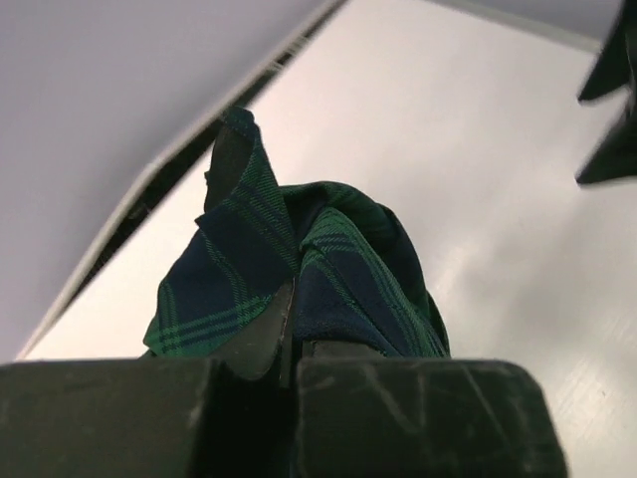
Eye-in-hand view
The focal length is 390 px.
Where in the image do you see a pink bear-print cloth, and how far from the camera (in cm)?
not found
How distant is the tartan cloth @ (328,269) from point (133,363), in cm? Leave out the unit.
9.7
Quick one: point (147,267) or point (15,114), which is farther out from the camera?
point (147,267)
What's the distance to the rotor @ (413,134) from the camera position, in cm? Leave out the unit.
not in view
